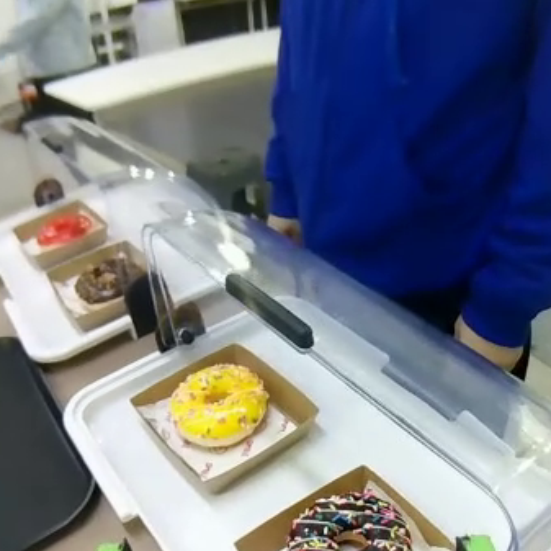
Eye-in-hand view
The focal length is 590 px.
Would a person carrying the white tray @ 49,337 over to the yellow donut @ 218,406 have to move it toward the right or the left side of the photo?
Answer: Right.
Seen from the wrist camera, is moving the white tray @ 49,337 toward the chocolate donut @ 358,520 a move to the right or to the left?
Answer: Right.
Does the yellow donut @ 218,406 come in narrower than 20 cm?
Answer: Yep.
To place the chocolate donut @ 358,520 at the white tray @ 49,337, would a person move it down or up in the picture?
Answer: Up.
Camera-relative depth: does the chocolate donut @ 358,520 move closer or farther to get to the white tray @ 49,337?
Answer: Farther.
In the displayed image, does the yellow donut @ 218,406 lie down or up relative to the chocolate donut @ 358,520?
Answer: Up.
